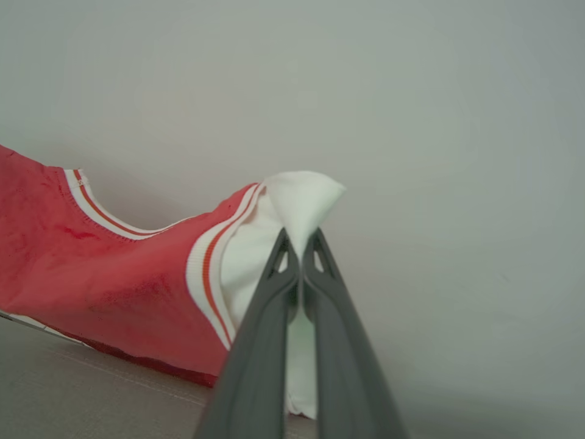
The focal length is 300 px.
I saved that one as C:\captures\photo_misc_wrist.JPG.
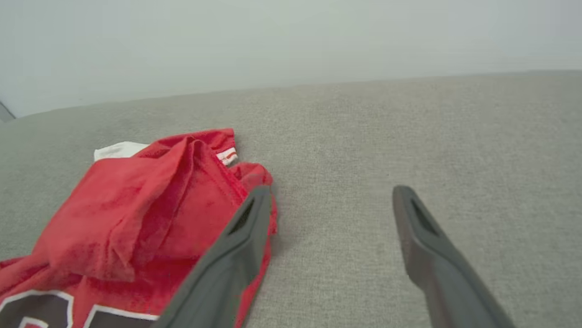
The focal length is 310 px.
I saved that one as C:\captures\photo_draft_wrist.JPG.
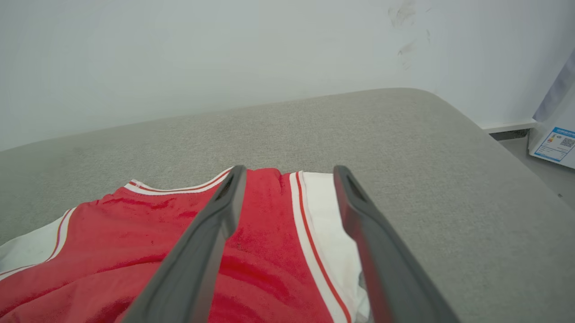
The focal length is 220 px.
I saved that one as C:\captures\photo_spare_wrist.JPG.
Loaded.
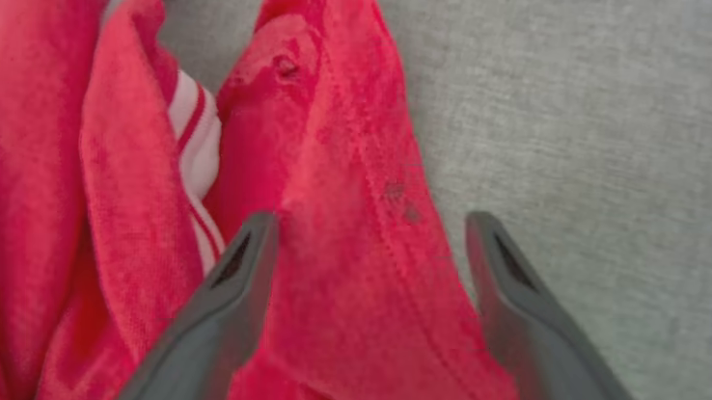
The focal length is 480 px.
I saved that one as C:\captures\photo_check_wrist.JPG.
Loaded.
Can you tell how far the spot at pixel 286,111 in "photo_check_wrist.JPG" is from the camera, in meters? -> Depth: 0.131 m.
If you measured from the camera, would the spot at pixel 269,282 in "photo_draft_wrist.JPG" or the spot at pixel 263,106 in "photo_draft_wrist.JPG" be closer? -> The spot at pixel 269,282 in "photo_draft_wrist.JPG" is the nearer one.
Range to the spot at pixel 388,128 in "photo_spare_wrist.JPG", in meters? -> 0.327 m, roughly.
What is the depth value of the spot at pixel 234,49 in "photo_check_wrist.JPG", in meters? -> Approximately 0.144 m.
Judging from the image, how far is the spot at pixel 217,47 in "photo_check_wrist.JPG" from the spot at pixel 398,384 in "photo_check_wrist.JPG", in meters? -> 0.111 m
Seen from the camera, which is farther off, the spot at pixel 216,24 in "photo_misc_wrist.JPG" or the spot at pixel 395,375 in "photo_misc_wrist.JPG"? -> The spot at pixel 395,375 in "photo_misc_wrist.JPG" sits farther back.
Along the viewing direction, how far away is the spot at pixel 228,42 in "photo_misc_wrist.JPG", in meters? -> I'd say 0.206 m.
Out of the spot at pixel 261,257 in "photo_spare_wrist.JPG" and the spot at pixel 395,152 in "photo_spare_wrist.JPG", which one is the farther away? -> The spot at pixel 395,152 in "photo_spare_wrist.JPG", it's more distant.
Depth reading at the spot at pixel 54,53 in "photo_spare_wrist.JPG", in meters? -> It's 0.521 m away.
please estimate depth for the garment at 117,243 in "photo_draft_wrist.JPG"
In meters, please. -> Approximately 0.160 m.
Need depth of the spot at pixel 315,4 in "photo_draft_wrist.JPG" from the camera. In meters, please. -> Looks like 0.532 m.
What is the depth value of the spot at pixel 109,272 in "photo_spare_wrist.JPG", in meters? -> I'd say 0.169 m.
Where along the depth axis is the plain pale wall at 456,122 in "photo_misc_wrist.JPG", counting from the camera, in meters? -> It's about 0.203 m away.
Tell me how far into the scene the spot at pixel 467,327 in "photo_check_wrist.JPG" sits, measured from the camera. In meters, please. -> Around 0.114 m.
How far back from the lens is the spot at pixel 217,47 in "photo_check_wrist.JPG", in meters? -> The spot at pixel 217,47 in "photo_check_wrist.JPG" sits about 0.145 m away.
